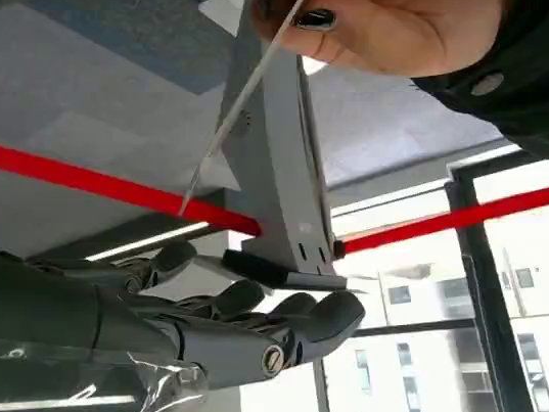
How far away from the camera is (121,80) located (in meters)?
1.920

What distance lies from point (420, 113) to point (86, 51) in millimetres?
1792

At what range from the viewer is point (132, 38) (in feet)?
5.445

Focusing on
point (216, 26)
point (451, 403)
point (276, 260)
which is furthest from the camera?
point (451, 403)

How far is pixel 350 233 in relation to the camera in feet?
13.187

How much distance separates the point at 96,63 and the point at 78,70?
9.7 centimetres

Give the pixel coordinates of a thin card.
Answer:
(257, 79)

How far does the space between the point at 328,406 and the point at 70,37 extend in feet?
11.084

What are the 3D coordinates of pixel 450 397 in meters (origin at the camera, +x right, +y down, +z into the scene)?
(1.228, 1.345, 3.237)

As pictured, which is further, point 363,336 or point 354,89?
point 363,336

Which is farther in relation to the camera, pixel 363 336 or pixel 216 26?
pixel 363 336

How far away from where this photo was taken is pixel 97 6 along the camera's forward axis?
147.5cm

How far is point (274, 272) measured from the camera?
111.6 cm

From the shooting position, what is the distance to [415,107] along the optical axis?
2485 mm

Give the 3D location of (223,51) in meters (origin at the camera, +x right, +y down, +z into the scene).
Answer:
(-0.214, -0.641, 1.806)

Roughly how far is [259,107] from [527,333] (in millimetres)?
2653

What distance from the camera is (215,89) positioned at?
2.082m

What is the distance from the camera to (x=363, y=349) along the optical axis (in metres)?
3.686
